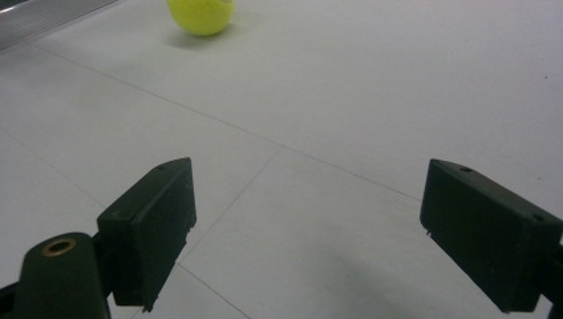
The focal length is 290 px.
Please determine how far apart the surface at (523,165) and the surface at (466,254) are. Use a full sentence.
Answer:
The actual distance between the surface at (523,165) and the surface at (466,254) is close to 0.117m.
Determine whether the surface at (498,141) is positioned at a distance of less than 0.4m from the camera.
Answer:
Yes.
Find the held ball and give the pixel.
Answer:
No held ball in view, so I can't say.
Point to a loose ball.
Answer:
(199,15)
